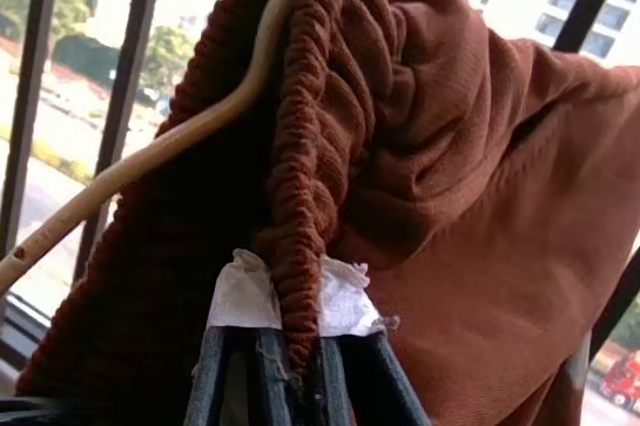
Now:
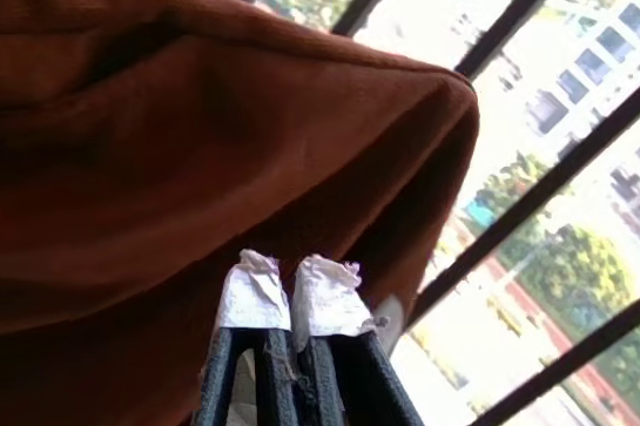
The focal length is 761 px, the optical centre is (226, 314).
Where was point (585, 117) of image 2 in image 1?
out of view
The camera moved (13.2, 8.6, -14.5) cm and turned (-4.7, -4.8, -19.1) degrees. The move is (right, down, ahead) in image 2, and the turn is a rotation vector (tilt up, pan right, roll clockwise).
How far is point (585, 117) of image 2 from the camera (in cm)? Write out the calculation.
Match in image 1: out of view, so can't triangulate
Depth ~ 59.3 cm
